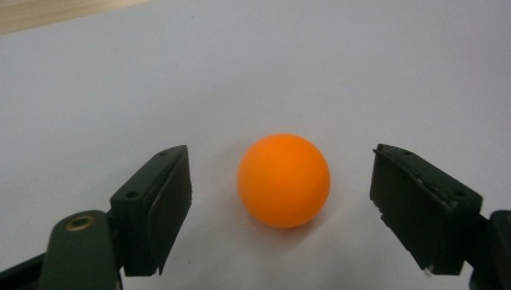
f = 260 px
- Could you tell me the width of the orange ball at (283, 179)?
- around 1.5 inches
